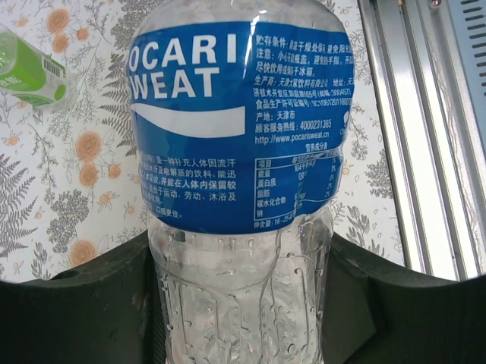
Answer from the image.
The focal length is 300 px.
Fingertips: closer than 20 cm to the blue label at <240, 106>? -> Yes.
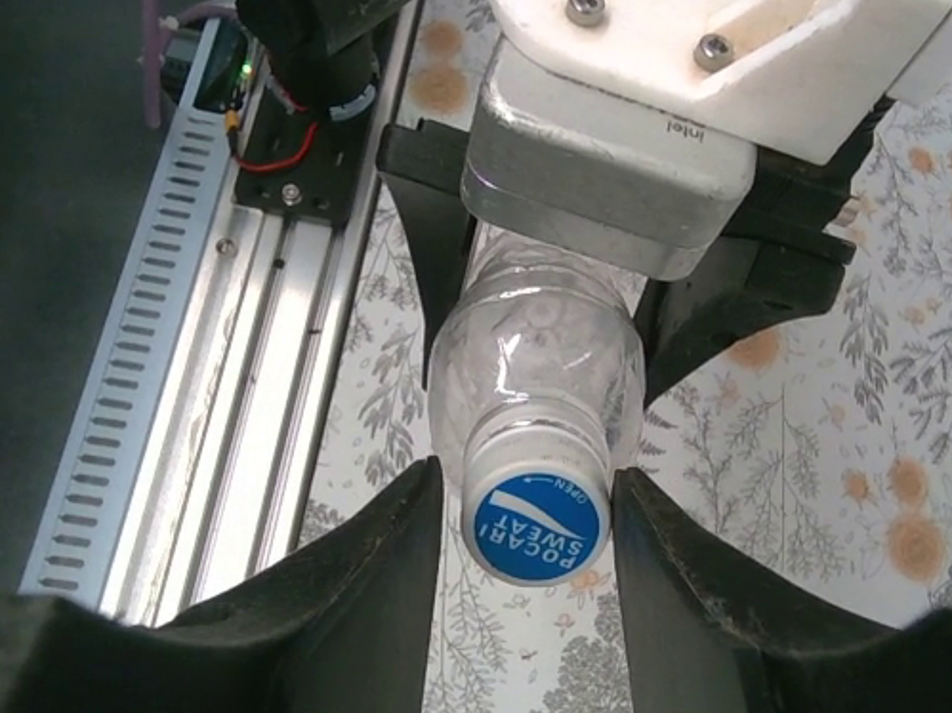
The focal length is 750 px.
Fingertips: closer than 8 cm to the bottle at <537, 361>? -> Yes.
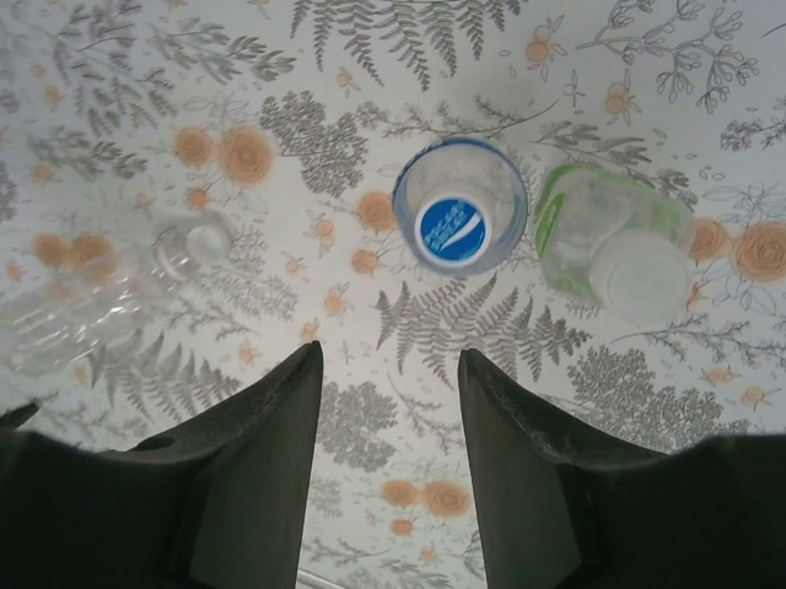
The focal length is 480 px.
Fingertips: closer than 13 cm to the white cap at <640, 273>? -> Yes.
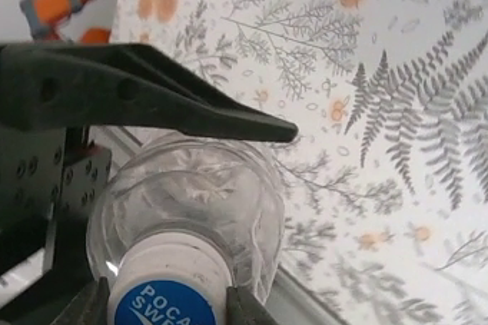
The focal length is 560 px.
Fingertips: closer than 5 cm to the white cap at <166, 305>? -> Yes.
